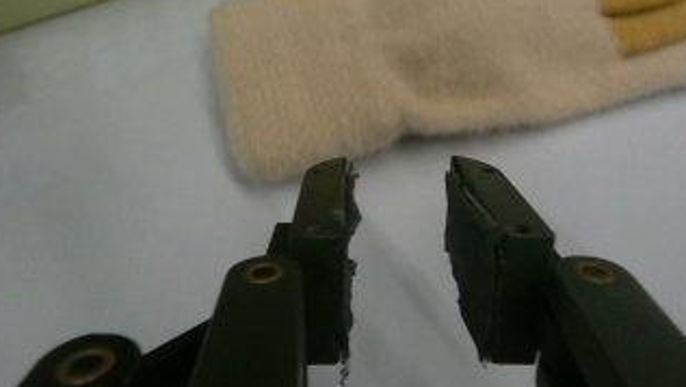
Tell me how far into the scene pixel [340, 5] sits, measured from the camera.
It's about 0.158 m away.
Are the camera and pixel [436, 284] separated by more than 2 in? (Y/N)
Y
